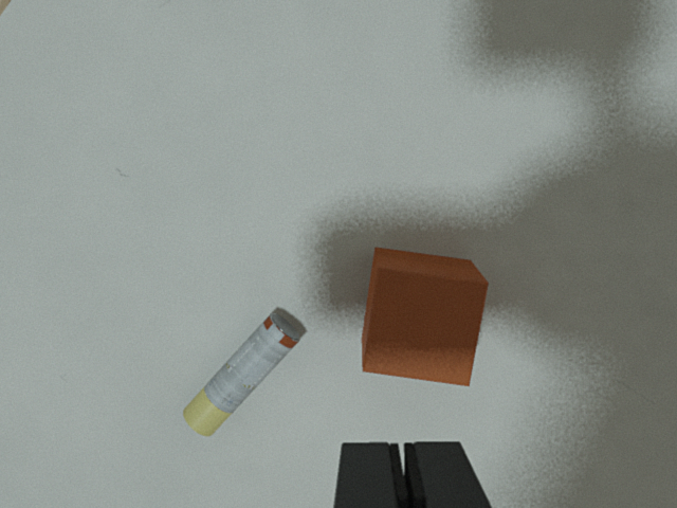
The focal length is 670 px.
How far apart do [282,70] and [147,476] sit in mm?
163

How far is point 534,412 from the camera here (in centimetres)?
24.9

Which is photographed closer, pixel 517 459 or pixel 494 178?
pixel 494 178

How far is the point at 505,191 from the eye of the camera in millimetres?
233

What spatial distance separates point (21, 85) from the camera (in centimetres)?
23.0

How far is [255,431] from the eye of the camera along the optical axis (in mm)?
254

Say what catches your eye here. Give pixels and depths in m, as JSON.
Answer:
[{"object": "cube", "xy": [422, 316], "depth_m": 0.207}, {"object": "battery", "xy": [240, 375], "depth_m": 0.234}]

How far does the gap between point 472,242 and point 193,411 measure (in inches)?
4.59

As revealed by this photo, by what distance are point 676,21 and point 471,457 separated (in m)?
0.17

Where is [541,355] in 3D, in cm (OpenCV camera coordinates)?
(7.4, 3.7, 24.5)

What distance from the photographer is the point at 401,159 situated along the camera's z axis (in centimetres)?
23.2

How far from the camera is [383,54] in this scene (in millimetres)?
225

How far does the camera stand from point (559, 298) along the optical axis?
0.24 m

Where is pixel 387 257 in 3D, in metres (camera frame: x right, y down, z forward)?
(0.016, 0.001, 0.222)

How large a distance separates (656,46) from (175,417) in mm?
215

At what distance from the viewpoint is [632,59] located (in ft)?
0.73

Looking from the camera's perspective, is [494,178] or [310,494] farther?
[310,494]
